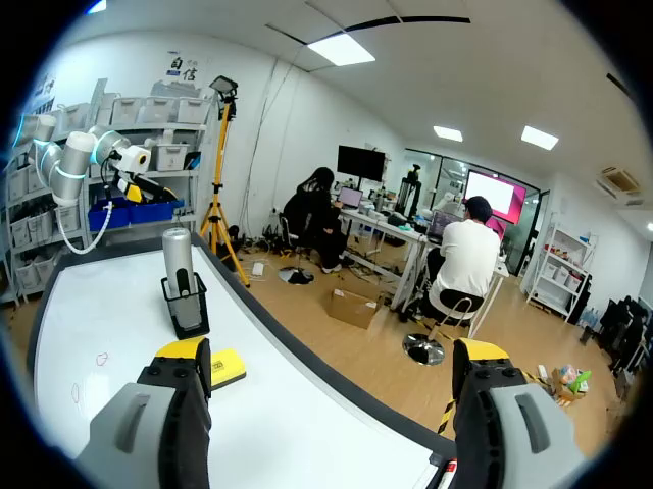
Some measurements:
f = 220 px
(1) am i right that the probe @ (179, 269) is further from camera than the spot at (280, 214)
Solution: Nope.
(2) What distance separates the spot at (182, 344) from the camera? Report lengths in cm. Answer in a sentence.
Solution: From where the picture was taken, the spot at (182, 344) is about 7.4 cm away.
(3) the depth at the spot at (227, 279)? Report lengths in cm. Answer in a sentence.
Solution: The z-distance from the camera to the spot at (227, 279) is 53.0 cm.
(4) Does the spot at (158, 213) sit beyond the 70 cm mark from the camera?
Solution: Yep.
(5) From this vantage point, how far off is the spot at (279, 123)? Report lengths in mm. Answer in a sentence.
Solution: In camera coordinates, the spot at (279, 123) has a depth of 2550 mm.
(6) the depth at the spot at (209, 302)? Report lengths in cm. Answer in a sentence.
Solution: The spot at (209, 302) appears at a camera distance of 42.6 cm.
